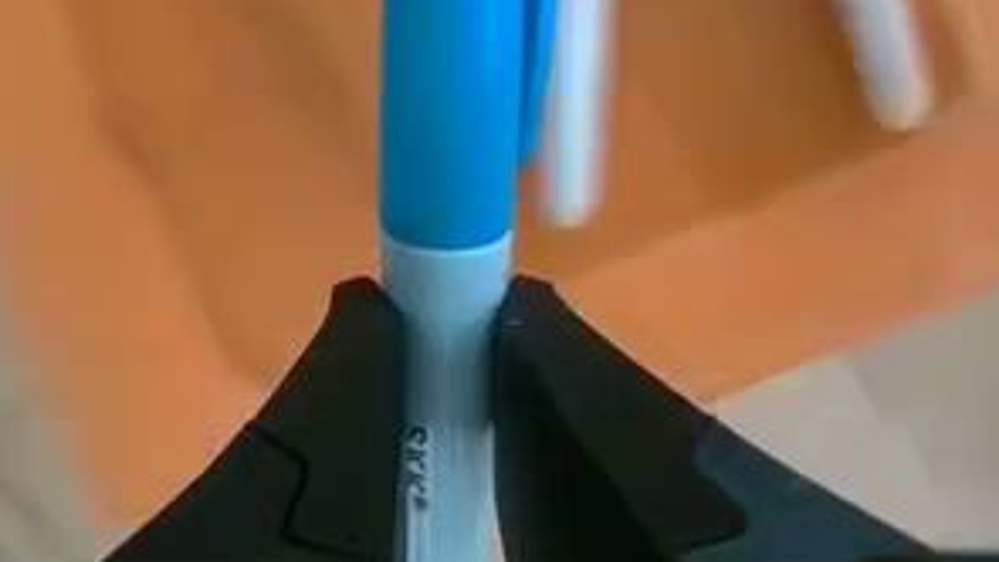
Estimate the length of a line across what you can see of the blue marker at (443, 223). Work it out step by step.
Physical size ≈ 1.2 cm
Edge pixels: (379, 218), (514, 230)
Size in pixels = √((514 − 379)² + (230 − 218)²) = 136 px
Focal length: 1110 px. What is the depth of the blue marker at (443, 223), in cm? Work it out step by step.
Depth = focal length × physical size / size in pixels = 1110 × 1.2 / 136 = 9.8 cm
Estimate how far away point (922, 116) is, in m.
0.216
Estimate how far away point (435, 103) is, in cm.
9.4
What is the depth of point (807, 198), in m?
0.223
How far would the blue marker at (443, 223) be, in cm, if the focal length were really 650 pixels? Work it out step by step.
Depth = focal length × physical size / size in pixels = 650 × 1.2 / 136 = 5.7 cm
